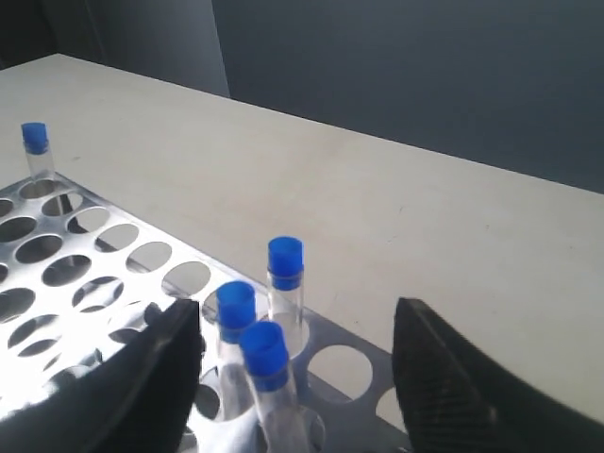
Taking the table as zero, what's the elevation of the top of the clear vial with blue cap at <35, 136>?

120 mm

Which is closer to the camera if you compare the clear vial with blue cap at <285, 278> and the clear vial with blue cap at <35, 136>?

the clear vial with blue cap at <285, 278>

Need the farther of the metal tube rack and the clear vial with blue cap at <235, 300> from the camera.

the metal tube rack

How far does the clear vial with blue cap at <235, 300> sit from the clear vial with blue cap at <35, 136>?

176 mm

